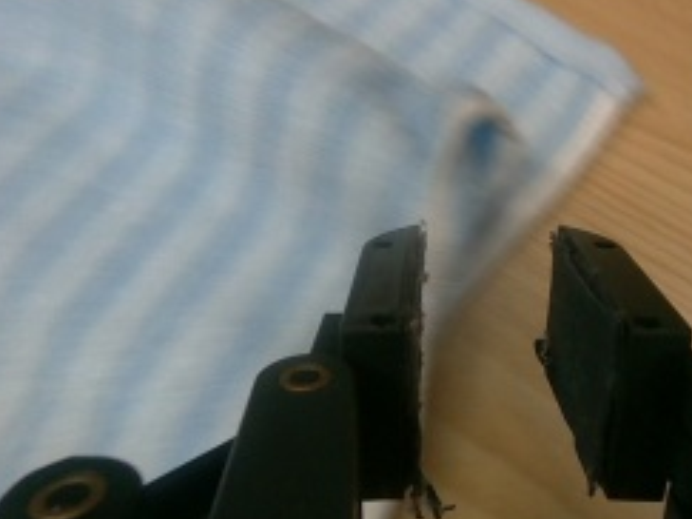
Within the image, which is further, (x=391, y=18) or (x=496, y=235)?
(x=391, y=18)

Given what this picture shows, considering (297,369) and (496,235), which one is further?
(496,235)

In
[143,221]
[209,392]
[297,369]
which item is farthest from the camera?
[143,221]

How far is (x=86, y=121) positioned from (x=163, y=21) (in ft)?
0.120

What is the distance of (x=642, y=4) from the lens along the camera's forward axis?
0.629 ft

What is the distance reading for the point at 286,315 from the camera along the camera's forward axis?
0.516ft

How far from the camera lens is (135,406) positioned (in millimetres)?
159

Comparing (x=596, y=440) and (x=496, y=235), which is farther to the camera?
(x=496, y=235)

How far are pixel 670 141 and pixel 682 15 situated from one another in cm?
5.0

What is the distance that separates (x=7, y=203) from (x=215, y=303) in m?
0.070

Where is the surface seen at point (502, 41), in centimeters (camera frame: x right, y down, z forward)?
(4.9, -6.8, 18.9)

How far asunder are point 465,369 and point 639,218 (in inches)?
2.57

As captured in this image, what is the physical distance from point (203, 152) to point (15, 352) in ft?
0.231

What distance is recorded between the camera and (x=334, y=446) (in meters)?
0.062

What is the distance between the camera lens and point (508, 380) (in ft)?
0.496

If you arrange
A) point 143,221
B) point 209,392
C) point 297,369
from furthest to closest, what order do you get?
point 143,221 > point 209,392 > point 297,369

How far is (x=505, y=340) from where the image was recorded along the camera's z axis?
0.509 feet

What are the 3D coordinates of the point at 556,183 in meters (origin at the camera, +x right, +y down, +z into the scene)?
(0.060, -0.021, 0.169)

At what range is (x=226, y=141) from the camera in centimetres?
17.9

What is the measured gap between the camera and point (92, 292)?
0.569 ft

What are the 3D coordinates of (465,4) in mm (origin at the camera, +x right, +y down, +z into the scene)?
(39, -82, 195)

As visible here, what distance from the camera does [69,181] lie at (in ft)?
0.611

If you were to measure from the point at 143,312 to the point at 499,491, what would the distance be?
0.101m
